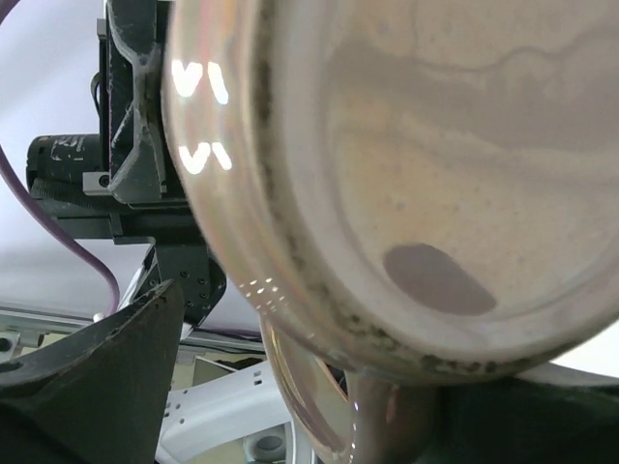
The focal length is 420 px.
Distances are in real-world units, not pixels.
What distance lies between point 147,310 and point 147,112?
0.313 feet

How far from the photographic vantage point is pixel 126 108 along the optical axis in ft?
0.589

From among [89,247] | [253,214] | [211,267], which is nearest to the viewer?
[253,214]

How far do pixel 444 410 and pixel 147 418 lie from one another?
0.233 feet

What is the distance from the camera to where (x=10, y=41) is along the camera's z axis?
49.4cm

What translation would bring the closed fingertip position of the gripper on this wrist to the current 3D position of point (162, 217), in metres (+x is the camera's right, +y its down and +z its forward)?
(-0.089, -0.029, 0.133)

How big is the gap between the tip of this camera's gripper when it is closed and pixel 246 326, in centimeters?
62.7

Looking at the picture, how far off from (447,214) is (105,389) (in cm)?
6.9

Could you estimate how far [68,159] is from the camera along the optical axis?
0.246 metres

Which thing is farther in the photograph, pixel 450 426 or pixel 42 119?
pixel 42 119

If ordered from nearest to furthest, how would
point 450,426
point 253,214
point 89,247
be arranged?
point 253,214
point 450,426
point 89,247

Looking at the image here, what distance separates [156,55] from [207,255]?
0.150m

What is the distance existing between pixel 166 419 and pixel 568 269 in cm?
43.1

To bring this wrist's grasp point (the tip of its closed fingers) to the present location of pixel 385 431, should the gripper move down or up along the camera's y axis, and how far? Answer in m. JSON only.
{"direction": "down", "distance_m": 0.020}

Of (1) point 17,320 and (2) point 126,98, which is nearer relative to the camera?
(2) point 126,98

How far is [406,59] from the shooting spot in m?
0.049

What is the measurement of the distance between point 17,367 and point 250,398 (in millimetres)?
368

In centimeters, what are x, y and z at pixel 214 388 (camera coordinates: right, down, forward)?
(-9.9, 16.2, 42.3)

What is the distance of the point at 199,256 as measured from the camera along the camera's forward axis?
0.943ft

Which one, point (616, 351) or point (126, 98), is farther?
point (616, 351)

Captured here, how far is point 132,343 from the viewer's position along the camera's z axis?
0.091 meters

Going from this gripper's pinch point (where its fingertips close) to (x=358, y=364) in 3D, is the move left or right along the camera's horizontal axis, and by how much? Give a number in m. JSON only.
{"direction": "right", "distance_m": 0.020}

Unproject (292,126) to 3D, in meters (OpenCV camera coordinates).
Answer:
(-0.002, -0.012, 0.046)

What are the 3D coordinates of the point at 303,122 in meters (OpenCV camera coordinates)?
(-0.001, -0.012, 0.046)

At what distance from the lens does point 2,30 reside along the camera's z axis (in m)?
0.488

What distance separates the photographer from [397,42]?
48 mm

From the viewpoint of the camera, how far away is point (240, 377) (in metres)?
0.424
